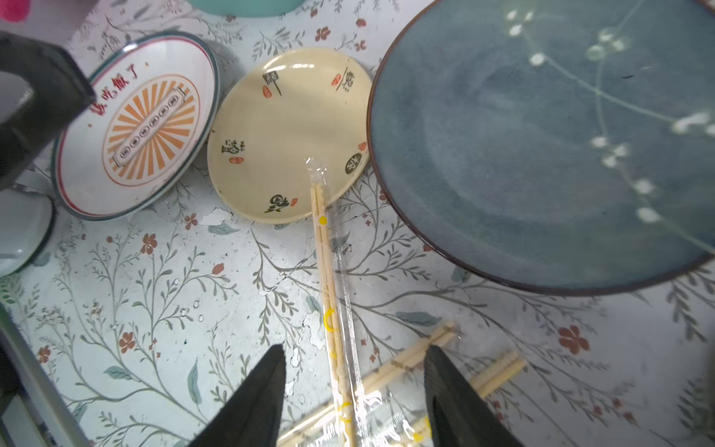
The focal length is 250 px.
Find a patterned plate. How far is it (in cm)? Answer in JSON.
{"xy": [152, 112], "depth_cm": 27.1}
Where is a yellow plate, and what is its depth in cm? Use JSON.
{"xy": [291, 115], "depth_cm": 23.0}
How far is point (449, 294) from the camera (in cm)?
16.3
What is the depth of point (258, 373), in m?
0.078
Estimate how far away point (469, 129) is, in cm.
18.0
